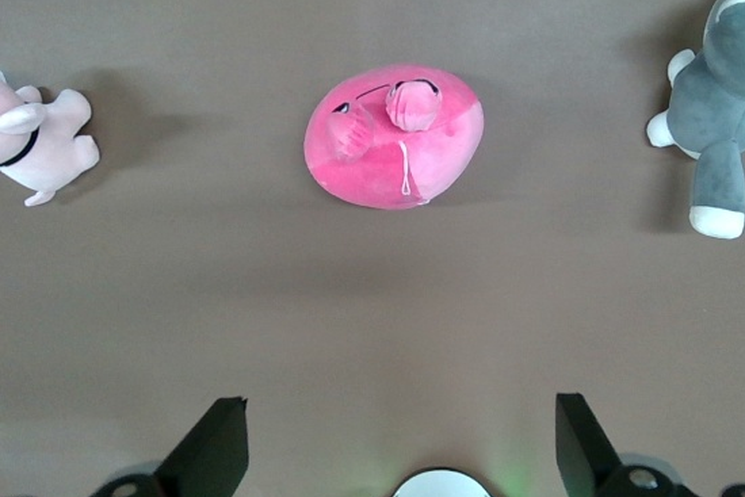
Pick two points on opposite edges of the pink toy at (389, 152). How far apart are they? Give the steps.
Actual size ≈ 14.9 cm
Edges: (379, 207), (407, 64)
Size in the image = √((407 - 379)² + (207 - 64)²) = 146 px
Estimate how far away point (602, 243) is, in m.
0.654
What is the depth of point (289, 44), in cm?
61.0
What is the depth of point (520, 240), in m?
0.656
